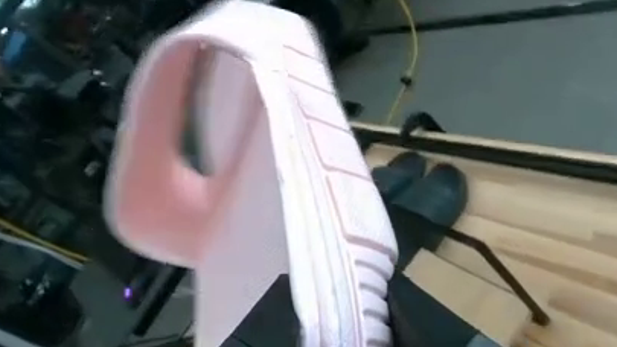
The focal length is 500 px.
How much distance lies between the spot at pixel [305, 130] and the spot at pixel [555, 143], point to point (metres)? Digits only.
2.05

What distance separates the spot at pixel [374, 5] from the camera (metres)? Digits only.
3.94

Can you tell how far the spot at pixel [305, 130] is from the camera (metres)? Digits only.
0.11

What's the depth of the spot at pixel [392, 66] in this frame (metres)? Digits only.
3.17

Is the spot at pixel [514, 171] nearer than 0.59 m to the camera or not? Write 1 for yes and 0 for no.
0

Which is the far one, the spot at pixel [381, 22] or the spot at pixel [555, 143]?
spot at pixel [381, 22]

